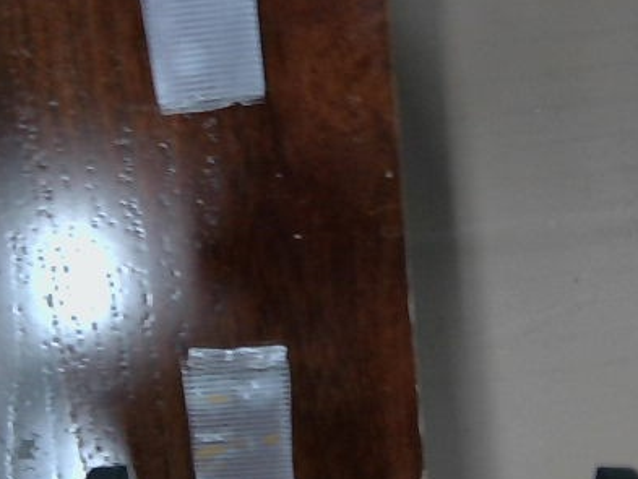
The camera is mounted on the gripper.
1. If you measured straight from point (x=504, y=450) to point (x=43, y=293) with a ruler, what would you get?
approximately 336 mm
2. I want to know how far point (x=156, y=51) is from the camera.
approximately 220 mm
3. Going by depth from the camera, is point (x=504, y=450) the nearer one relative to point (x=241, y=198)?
nope
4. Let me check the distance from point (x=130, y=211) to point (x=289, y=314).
approximately 58 mm
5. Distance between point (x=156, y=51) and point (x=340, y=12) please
approximately 55 mm
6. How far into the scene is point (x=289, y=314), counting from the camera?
approximately 237 mm
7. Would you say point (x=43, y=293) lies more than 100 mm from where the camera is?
yep
